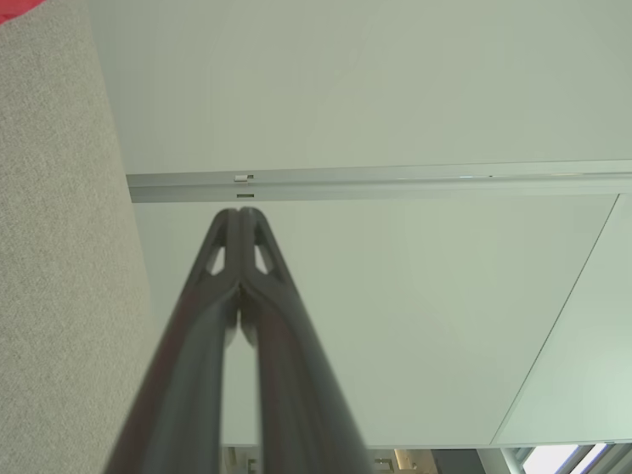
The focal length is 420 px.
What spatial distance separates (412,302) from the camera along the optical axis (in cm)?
107.4

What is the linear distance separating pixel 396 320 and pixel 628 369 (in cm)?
70.6

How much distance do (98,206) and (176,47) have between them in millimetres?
409

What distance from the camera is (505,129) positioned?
81.4 centimetres

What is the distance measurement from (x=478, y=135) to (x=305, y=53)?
357 millimetres

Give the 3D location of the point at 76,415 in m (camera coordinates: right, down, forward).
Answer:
(-0.176, 0.135, 0.292)

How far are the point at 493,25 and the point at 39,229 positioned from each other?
71.9 centimetres

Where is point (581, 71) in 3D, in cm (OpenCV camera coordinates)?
(43.7, -27.7, 75.9)

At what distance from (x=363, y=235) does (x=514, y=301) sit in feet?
1.417

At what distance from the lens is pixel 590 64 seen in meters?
0.753

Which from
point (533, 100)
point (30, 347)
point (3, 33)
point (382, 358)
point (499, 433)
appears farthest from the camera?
point (499, 433)

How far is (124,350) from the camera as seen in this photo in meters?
0.398

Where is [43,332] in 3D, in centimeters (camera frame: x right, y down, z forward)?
(-17.1, 6.3, 24.2)

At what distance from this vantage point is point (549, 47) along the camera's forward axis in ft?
2.379

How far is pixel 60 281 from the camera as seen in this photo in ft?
0.862

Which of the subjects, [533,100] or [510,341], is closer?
[533,100]

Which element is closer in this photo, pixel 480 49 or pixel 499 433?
pixel 480 49

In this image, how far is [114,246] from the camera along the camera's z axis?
371mm

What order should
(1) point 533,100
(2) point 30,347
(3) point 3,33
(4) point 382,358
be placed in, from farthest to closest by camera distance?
(4) point 382,358
(1) point 533,100
(2) point 30,347
(3) point 3,33

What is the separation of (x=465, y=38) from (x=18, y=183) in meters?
0.695

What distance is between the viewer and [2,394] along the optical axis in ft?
0.664

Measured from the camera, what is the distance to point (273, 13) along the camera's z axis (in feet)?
2.033

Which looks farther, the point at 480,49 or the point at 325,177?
the point at 325,177
